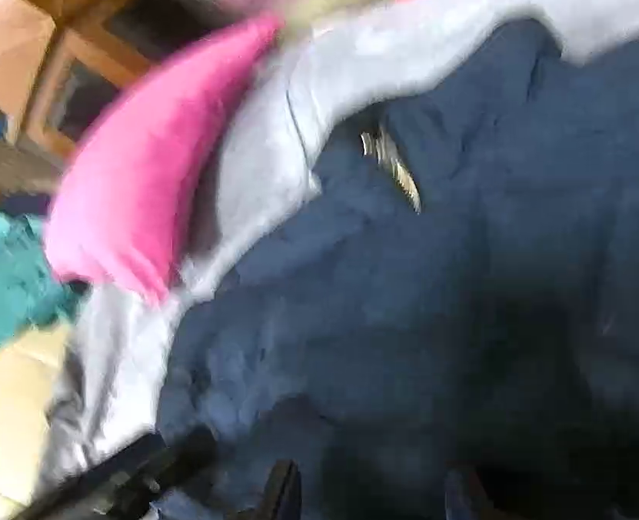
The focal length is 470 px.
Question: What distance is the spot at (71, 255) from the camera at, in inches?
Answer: ~23.0 in

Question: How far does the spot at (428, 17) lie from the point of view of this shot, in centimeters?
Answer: ~44.4 cm

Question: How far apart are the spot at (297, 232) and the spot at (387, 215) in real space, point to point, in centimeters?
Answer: ~9.9 cm

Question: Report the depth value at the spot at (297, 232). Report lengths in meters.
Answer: ~0.346 m

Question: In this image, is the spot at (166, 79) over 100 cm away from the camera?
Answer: no

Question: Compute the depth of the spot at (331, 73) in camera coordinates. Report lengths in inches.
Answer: ~19.5 in

